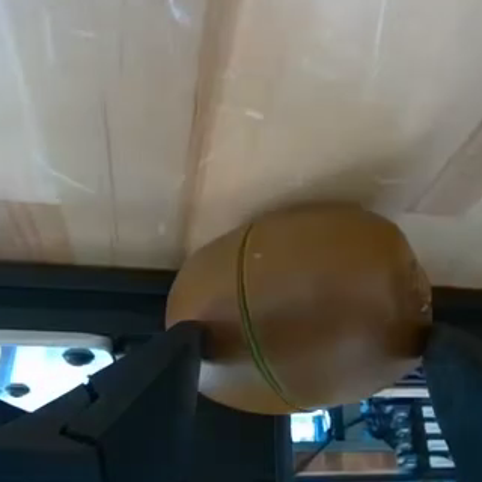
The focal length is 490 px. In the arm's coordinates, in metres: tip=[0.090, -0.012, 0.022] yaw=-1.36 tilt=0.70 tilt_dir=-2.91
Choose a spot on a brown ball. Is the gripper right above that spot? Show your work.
Brown ball: at (302, 327)
Going straight down, the gripper lands at: (312, 342)
Error right in the image ≈ -0.003 m
Error up in the image ≈ 0.009 m
Image right, in the arm's axes = (cos(yaw), sin(yaw)) = (cos(-1.36), sin(-1.36)) = (0.209, -0.978)
Image up, in the arm's axes = (-sin(yaw), cos(yaw)) = (0.978, 0.209)
Move = error right · image right + error up · image up = -0.003 · (0.209, -0.978) + 0.009 · (0.978, 0.209) = (0.008, 0.005) m
Goal = tip + move = (0.090, -0.012) + (0.008, 0.005) = (0.098, -0.007) m
Distance to move = √(0.008² + 0.005²) = 0.009 m
Lined up (within 0.02 m)? 0.009 < 0.02, so yes
